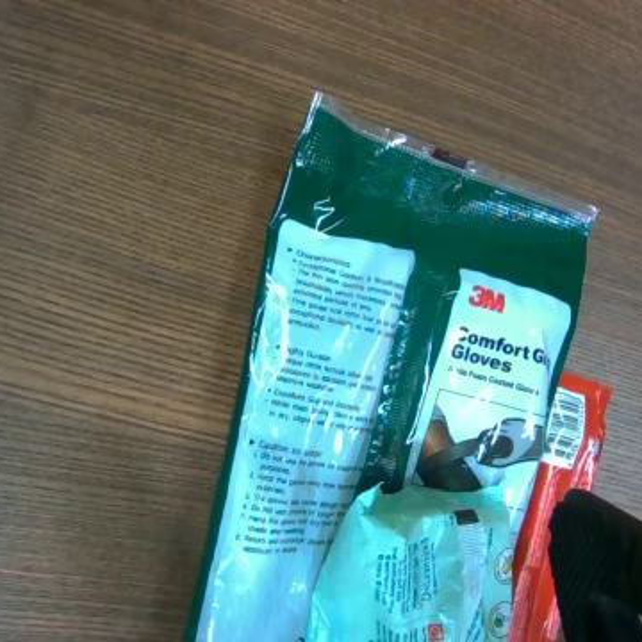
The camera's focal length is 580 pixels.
Camera view: the barcode label left or right of the gripper? Tell me briefly. -> Right.
find the forward offset of the barcode label from the fingertips along the gripper's pointing direction
In inches, please. Tell me briefly. -> Approx. 5.0 in.
